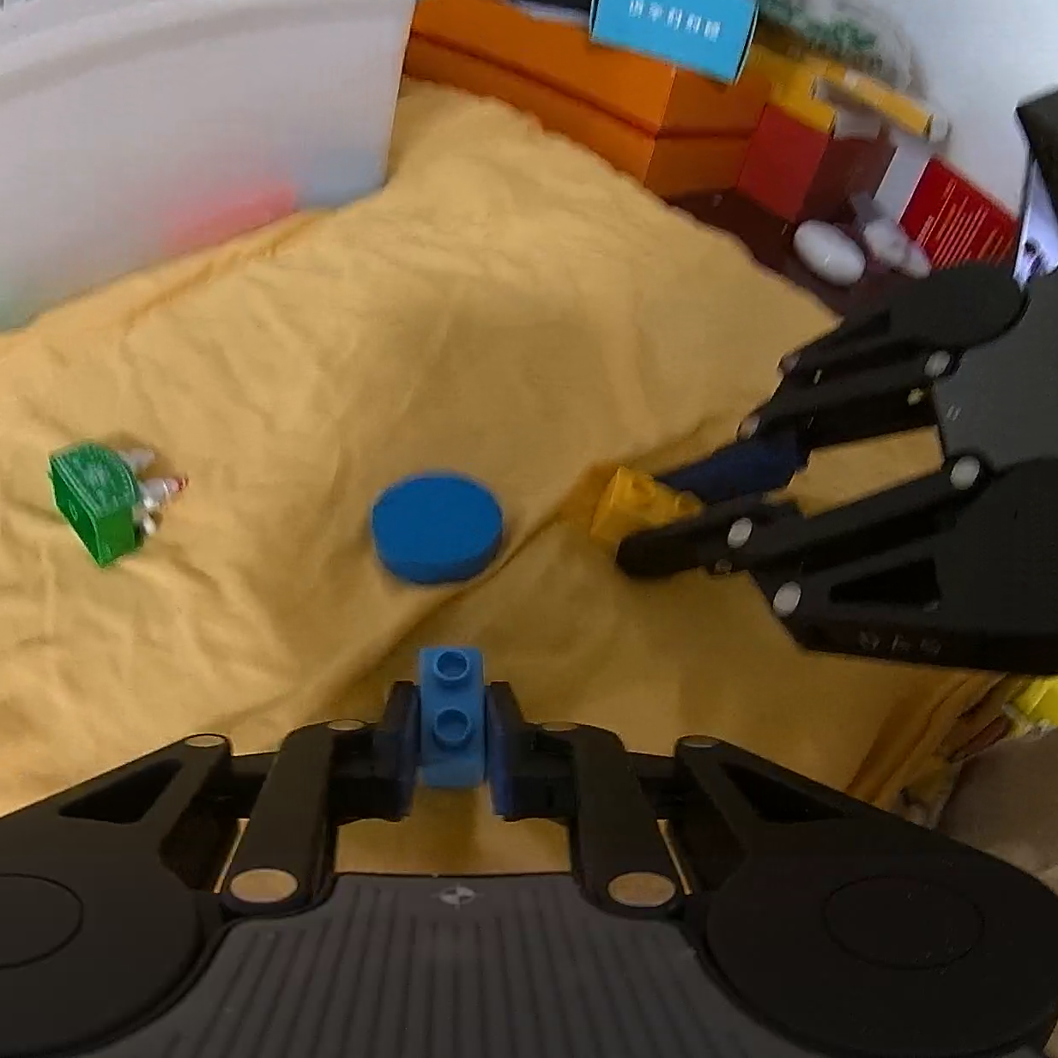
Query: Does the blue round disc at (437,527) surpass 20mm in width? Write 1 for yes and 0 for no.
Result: 1
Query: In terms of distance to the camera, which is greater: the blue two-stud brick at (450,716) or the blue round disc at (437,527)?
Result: The farther one is the blue round disc.
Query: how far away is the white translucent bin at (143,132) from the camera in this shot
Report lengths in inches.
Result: The white translucent bin at (143,132) sits about 8.0in away.
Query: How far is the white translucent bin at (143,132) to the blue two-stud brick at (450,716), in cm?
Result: 25.7cm
